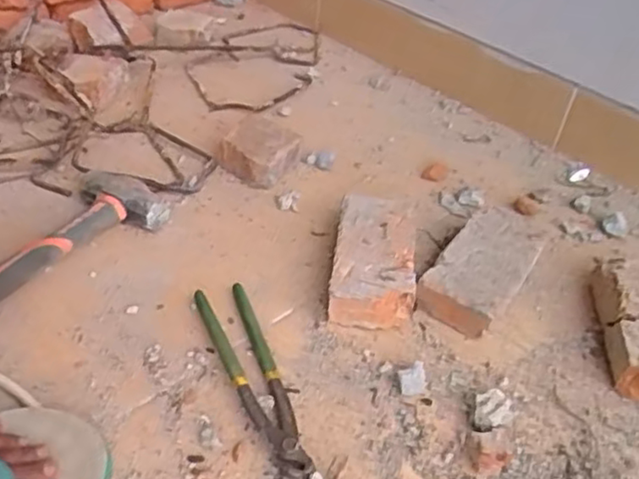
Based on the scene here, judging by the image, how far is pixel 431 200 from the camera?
32.05 inches

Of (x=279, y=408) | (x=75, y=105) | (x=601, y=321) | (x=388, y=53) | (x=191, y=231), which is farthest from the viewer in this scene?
(x=388, y=53)

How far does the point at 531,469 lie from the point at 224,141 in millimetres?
502

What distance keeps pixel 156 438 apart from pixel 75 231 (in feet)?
0.816

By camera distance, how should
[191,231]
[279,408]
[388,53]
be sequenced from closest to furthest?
[279,408]
[191,231]
[388,53]

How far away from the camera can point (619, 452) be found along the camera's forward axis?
1.849 feet

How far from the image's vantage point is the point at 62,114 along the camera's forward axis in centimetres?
83.1

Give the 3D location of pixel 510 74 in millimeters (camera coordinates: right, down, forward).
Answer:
(269, -233, 929)

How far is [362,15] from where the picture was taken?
1092mm

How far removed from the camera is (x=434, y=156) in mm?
889

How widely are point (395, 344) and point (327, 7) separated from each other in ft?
2.383

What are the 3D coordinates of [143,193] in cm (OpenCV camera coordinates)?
(-19.0, -5.0, 71.1)

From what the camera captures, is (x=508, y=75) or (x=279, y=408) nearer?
(x=279, y=408)

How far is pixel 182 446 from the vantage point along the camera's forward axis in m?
0.538

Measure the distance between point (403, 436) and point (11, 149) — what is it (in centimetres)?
57.8

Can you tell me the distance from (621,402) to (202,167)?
1.729 feet

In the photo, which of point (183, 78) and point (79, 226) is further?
point (183, 78)

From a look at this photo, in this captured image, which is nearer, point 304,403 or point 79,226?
point 304,403

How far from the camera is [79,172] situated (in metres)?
0.780

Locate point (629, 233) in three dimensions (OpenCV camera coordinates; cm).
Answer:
(36.9, -0.7, 78.8)

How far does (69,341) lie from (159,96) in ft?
1.549

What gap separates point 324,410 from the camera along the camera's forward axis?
0.575 m

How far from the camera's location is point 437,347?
0.636 m
